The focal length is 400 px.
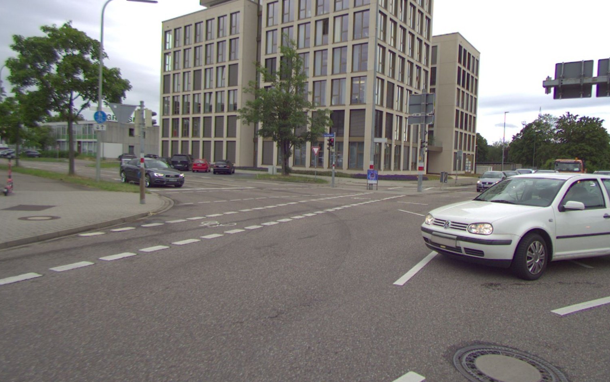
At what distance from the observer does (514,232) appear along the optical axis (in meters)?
5.31

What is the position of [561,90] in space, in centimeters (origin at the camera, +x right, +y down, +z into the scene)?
(1323, -499, 2012)

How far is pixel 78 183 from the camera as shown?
61.2 feet

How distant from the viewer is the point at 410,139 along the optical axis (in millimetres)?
51707

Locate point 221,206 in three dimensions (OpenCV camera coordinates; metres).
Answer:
(-2.71, 0.48, 13.05)

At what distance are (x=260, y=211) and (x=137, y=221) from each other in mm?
3497

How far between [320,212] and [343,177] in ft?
94.6

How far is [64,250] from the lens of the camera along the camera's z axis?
6470 millimetres

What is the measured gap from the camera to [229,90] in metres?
57.2

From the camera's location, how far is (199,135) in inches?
2399

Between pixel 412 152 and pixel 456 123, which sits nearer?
pixel 412 152

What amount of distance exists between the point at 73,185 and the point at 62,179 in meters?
3.51

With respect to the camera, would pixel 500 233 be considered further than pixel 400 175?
No

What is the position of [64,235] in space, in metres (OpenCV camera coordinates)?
(-4.61, 0.81, 7.82)

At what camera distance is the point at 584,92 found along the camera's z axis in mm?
19413

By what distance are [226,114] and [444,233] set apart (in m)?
54.0

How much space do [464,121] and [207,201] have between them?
64.9 meters

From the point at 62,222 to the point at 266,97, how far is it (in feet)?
86.3

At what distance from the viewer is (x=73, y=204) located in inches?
460

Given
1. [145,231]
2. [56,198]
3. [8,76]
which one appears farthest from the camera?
[8,76]

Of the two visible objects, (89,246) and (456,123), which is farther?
(456,123)

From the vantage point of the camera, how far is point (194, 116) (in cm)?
6184

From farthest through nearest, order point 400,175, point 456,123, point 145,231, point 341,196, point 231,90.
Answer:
point 456,123, point 231,90, point 400,175, point 341,196, point 145,231
